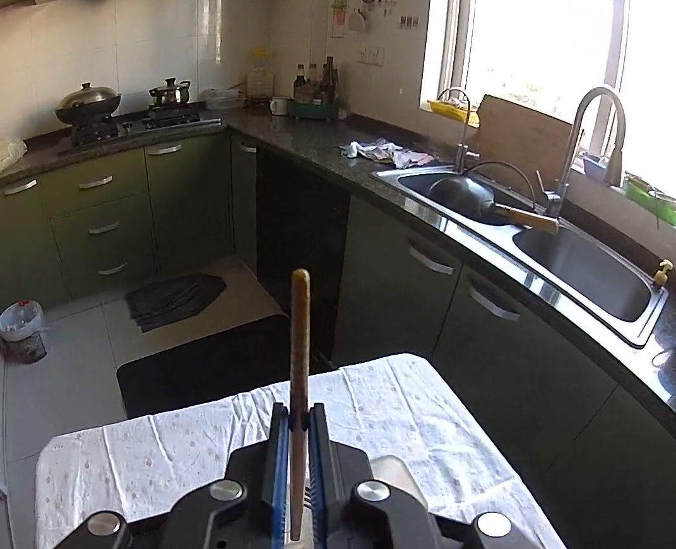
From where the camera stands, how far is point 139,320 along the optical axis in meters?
1.645

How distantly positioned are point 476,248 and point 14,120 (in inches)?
85.46

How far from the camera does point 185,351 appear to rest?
4.962 feet

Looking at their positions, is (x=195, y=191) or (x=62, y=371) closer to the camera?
(x=62, y=371)

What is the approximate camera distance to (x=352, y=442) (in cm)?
45.8

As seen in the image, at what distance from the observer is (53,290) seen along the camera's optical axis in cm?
148.7

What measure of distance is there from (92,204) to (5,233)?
0.429 metres

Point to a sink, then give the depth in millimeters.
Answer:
(584,267), 931 millimeters

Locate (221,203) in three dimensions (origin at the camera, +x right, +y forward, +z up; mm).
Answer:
(-566, 1838, 360)

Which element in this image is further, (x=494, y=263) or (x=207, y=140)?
(x=207, y=140)

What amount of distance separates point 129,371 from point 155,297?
1.629 feet

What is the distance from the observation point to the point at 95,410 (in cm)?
119.7

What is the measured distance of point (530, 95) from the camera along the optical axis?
1.184m

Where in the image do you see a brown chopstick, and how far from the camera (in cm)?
(300, 349), 12.8 cm

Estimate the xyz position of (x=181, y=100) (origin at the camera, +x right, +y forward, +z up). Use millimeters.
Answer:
(-744, 1685, 892)

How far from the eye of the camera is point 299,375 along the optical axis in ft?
0.416

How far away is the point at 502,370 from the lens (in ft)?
2.491

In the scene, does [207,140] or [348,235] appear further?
[207,140]

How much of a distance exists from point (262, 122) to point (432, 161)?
82.4 centimetres
